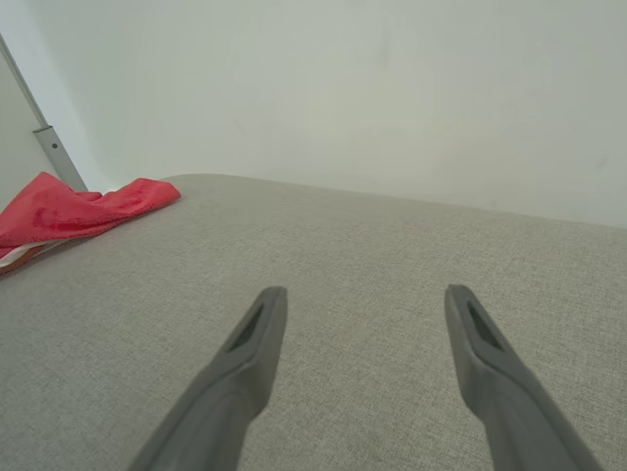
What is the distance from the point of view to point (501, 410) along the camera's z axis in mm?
68

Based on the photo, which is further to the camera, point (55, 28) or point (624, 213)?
point (55, 28)

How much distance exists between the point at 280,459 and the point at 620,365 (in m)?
0.168

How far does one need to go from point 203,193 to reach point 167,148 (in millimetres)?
417

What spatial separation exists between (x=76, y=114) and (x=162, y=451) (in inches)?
44.71

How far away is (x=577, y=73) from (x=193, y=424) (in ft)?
1.465

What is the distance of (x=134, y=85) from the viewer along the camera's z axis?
832mm

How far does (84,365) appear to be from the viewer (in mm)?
266

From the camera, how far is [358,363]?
209 mm

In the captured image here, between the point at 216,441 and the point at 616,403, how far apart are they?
17.8 cm

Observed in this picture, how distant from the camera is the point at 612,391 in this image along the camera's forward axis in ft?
0.524

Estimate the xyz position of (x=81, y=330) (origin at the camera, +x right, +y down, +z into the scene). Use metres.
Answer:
(-0.159, 0.067, 0.298)

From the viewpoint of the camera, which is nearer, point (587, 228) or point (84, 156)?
point (587, 228)

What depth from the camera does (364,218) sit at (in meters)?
0.360

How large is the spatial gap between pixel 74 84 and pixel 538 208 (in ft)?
3.240

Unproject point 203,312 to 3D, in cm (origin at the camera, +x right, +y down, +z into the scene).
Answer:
(-7.3, 5.2, 28.0)

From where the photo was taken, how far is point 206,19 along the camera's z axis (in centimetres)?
64.0

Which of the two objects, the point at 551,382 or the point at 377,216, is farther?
the point at 377,216

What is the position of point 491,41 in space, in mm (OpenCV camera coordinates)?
(185, -203, 399)

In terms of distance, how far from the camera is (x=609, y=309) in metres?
0.201

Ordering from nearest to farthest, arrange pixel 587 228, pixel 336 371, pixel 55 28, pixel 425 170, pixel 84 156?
pixel 336 371, pixel 587 228, pixel 425 170, pixel 55 28, pixel 84 156

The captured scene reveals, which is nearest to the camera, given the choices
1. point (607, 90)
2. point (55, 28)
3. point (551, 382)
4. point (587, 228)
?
point (551, 382)

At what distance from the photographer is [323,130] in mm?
597
